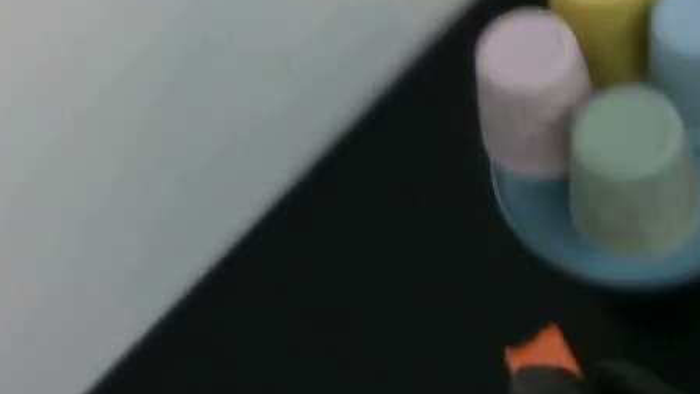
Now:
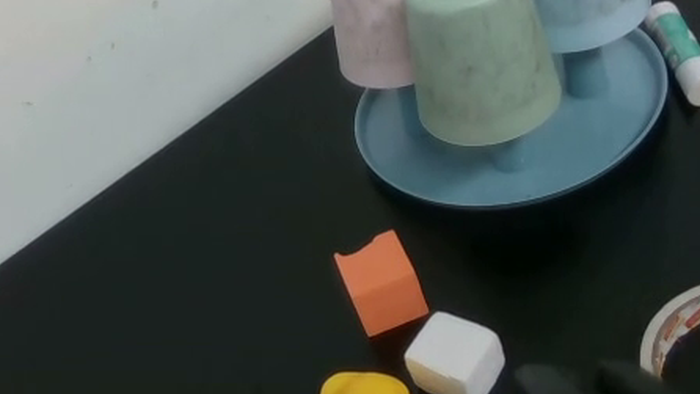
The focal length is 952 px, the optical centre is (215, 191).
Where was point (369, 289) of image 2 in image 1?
out of view
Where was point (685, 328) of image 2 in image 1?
out of view
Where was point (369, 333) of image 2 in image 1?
out of view
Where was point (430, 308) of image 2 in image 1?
hidden
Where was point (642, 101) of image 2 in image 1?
out of view
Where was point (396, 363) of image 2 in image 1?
out of view
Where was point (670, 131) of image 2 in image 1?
out of view
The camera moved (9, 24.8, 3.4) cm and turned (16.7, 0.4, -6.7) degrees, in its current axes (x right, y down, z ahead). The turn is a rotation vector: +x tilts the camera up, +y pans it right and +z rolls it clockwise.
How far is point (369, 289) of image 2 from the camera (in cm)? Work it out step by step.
Same point in image 1: out of view, so can't triangulate
Depth by eye ≈ 48.0 cm
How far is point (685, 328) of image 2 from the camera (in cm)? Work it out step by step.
Same point in image 1: out of view, so can't triangulate
Depth by eye ≈ 43.6 cm
